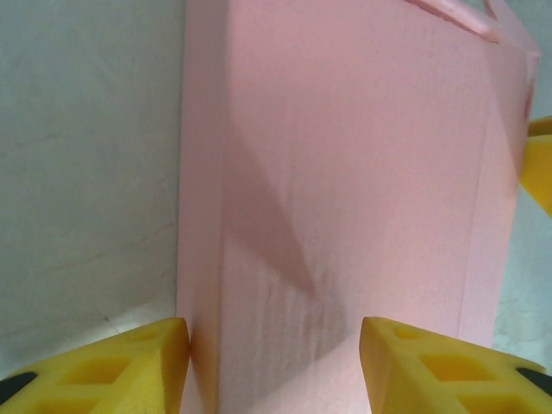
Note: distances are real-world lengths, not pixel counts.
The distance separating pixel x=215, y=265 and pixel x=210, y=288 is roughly 0.7 cm.
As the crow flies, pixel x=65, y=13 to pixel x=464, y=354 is 12.3 cm.
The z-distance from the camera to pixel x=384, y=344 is 7.5 cm.
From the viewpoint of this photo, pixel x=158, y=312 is 10.9 cm away.
